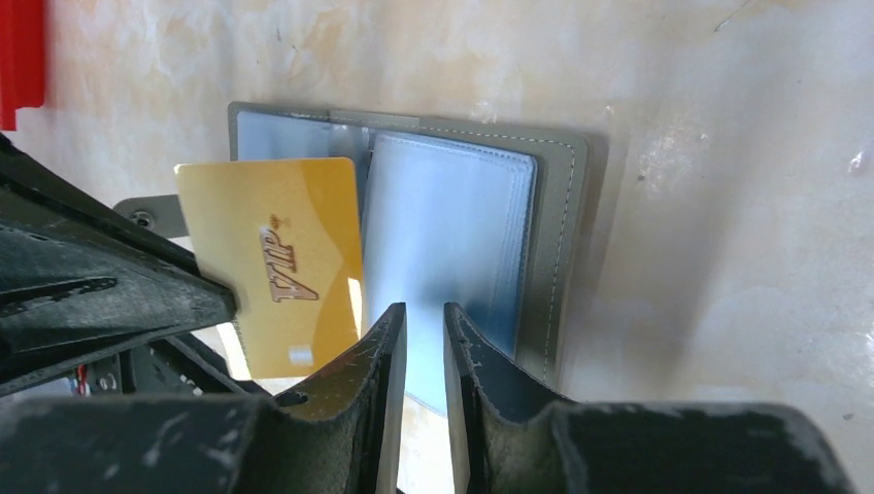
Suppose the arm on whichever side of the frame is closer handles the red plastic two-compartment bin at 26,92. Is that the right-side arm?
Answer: no
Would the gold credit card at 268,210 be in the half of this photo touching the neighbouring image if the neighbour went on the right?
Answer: no
